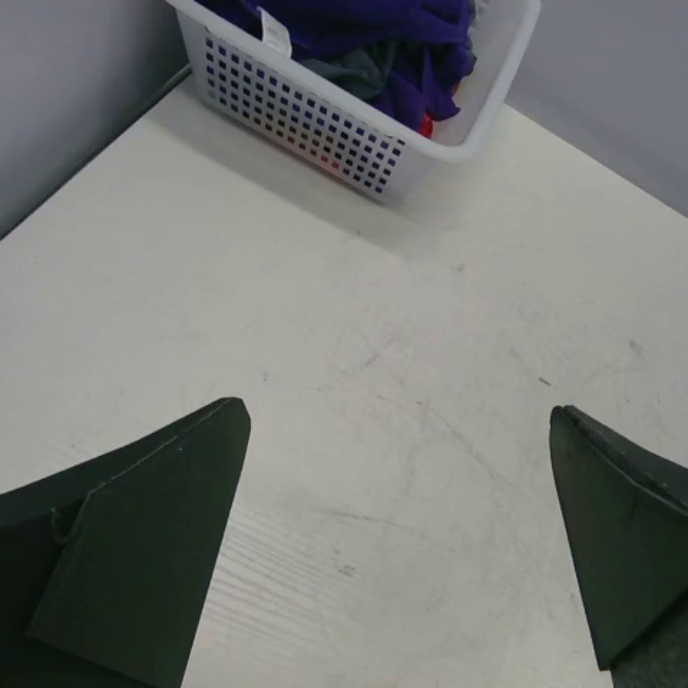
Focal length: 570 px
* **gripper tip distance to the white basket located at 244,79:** 37.4 centimetres.
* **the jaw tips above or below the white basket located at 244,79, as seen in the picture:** Below.
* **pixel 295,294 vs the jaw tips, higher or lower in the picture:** Higher.
